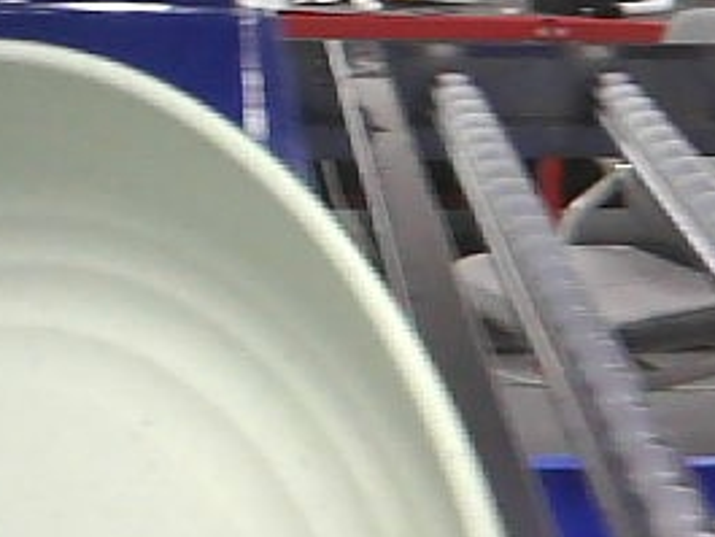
distance between point (9, 136) and point (130, 481) (cm) = 4.8
point (130, 481) camera distance (cm) = 17.0
point (492, 241)-point (281, 330) closer to camera = point (281, 330)
measured distance point (492, 241) to point (360, 519) (cm) = 87.2
